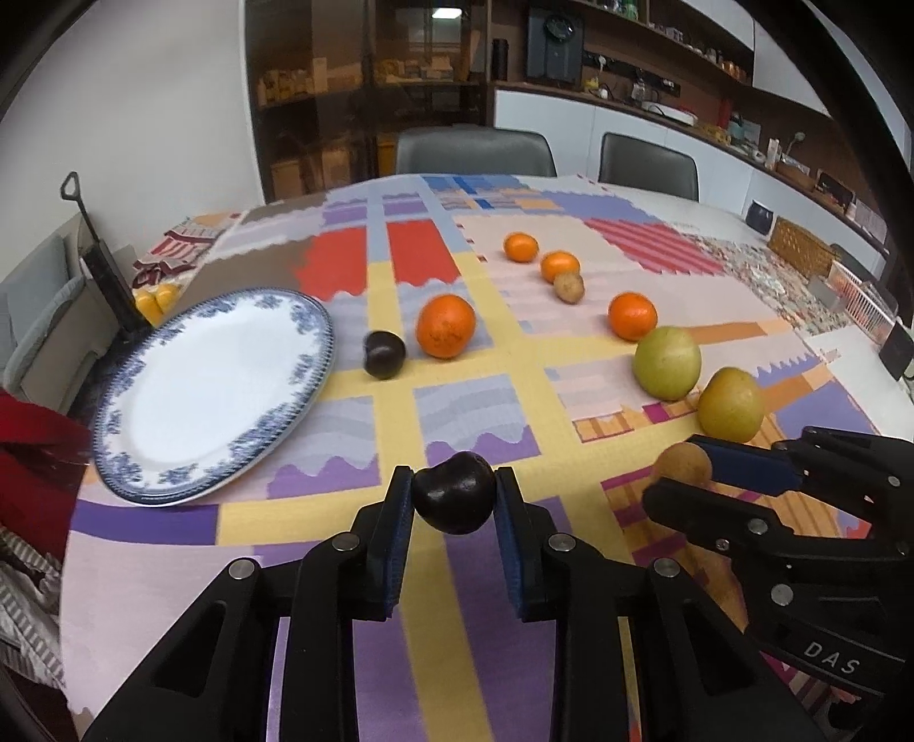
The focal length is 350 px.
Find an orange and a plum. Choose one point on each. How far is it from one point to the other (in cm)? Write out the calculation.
Orange: at (446, 326), depth ≈ 21.1 cm
Plum: at (383, 355), depth ≈ 20.9 cm
Gap across the image ≈ 4.2 cm
Depth gap = 21.1 - 20.9 = 0.2 cm
Distance = √(gap across the image² + depth gap²) = √(4.2² + 0.2²) = 4.2 cm
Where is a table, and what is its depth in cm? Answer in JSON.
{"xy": [238, 569], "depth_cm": 6.4}
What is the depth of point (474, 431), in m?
0.194
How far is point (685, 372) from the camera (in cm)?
18.8
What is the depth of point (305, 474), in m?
0.172
